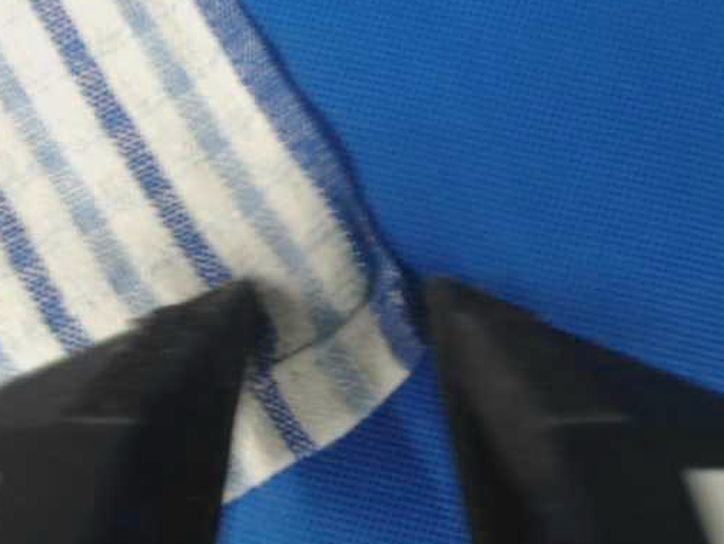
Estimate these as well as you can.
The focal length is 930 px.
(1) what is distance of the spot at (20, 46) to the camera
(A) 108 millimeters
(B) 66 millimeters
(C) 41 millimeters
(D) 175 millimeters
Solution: (D)
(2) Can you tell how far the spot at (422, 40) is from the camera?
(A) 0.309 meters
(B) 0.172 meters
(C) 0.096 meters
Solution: (B)
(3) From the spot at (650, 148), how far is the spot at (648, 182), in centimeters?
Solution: 0.6 centimeters
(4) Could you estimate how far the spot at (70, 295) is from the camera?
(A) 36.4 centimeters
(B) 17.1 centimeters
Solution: (B)
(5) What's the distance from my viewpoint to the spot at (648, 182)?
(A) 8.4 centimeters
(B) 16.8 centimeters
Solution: (B)
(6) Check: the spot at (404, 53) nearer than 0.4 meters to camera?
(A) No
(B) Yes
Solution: (B)
